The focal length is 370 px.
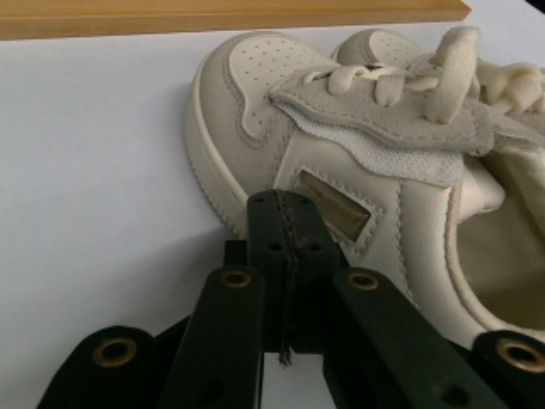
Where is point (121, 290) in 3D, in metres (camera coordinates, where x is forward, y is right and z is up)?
(0.110, -0.046, -0.026)

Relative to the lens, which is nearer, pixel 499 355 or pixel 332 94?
pixel 499 355

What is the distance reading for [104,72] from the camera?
15.8 centimetres

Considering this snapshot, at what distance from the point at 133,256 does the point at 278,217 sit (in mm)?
54

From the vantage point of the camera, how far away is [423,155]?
0.107m

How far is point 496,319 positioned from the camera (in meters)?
0.092

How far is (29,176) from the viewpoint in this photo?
0.120 m

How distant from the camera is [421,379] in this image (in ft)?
0.169

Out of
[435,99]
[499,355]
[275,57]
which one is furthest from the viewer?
[275,57]

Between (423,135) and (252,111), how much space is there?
53 mm

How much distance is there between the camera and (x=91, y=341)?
0.190 feet

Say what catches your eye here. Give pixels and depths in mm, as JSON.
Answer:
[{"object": "small gold-framed label", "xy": [332, 208], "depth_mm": 104}]

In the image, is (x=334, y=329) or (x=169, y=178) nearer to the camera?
(x=334, y=329)

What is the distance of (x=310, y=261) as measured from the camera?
0.079 m

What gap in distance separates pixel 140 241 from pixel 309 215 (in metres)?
0.060

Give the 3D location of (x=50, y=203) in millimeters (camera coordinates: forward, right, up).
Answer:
(117, -73, 0)

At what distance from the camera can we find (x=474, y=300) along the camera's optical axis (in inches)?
3.62

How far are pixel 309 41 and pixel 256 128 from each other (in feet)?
0.445
